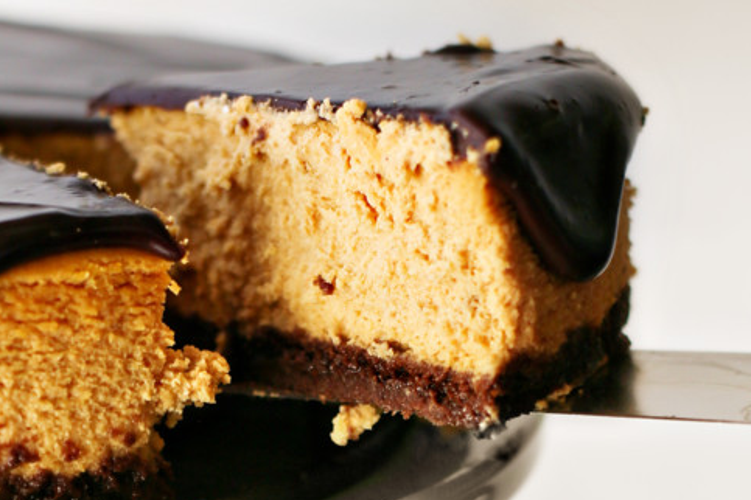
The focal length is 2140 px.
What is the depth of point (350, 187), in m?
0.429
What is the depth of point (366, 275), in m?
0.434
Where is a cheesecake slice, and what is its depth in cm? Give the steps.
Location: (400, 222)
Edges: (139, 190), (628, 255)
Span in pixels = √((628 − 139)² + (255 − 190)²) = 493 px
True span ≈ 9.8 cm
Depth = focal length × true span / span in pixels = 2140 × 9.8 / 493 = 42.5 cm
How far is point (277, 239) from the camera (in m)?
0.453
